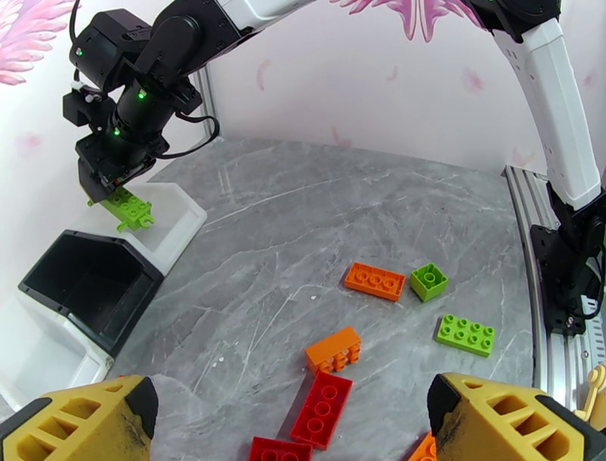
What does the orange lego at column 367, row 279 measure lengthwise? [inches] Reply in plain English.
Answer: I'd guess 2.5 in.
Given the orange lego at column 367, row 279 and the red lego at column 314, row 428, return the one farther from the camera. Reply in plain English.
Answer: The orange lego lies farther out.
